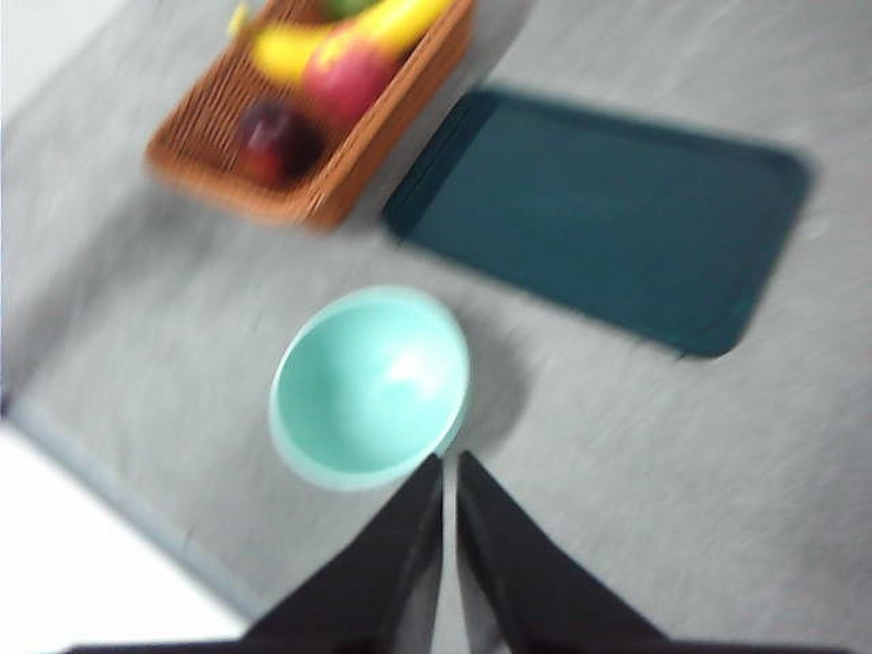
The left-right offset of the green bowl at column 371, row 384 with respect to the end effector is 51 millimeters to the left.
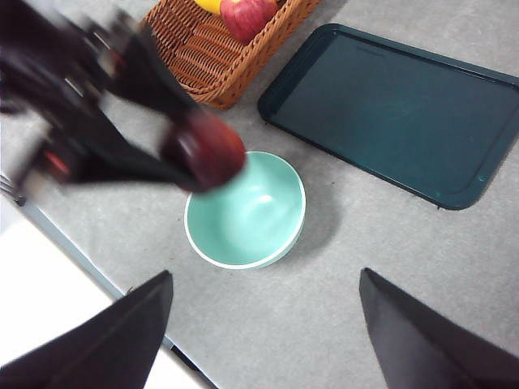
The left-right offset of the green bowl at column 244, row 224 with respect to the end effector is 24 millimeters to the left.
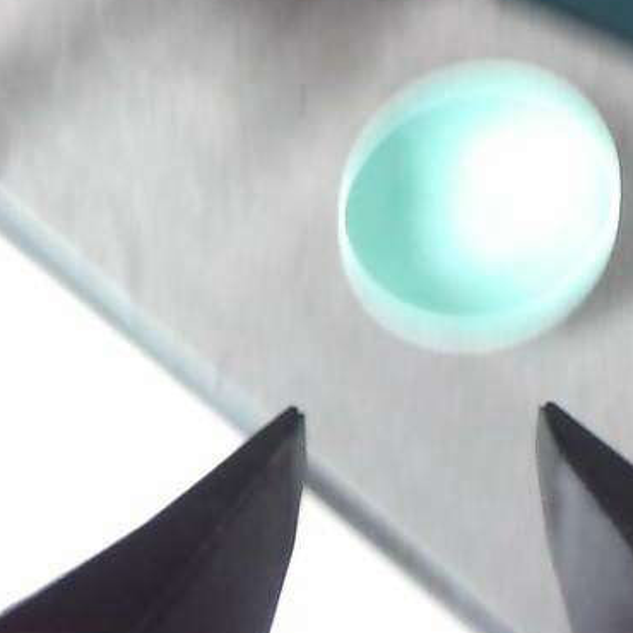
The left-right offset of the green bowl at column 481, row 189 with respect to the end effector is 31 millimeters to the right.
